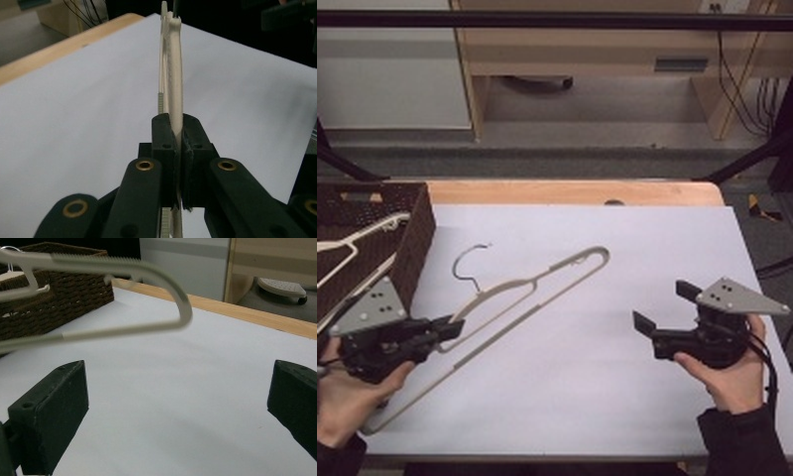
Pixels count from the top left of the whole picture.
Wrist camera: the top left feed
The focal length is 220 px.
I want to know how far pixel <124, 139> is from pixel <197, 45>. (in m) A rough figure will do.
0.34 metres
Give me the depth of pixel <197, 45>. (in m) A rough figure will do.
0.54 metres
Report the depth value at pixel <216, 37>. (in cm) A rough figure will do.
58 centimetres
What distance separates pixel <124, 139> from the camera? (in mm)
328 millimetres
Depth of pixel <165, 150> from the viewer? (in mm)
78 millimetres
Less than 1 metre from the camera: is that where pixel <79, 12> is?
no
